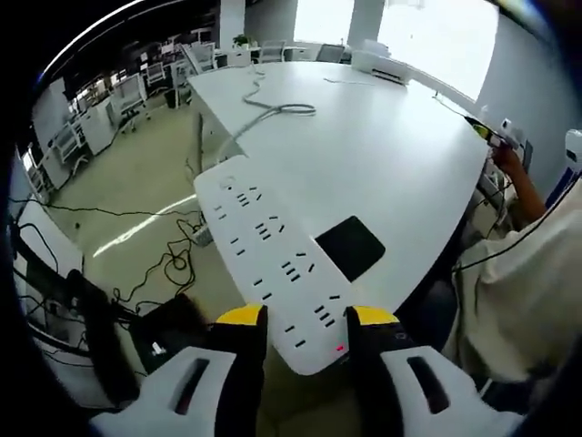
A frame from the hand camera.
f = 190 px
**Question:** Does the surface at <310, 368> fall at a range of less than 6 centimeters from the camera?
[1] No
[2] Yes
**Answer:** 1

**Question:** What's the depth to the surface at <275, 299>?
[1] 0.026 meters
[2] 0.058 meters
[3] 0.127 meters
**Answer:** 3

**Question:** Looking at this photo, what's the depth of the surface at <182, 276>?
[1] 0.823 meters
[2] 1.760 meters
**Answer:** 1

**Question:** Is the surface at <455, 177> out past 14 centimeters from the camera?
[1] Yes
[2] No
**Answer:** 1

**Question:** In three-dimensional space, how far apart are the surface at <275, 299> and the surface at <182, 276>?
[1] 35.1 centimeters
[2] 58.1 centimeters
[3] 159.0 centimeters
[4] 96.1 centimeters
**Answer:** 4

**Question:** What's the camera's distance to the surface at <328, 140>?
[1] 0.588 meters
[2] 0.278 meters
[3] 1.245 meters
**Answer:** 2

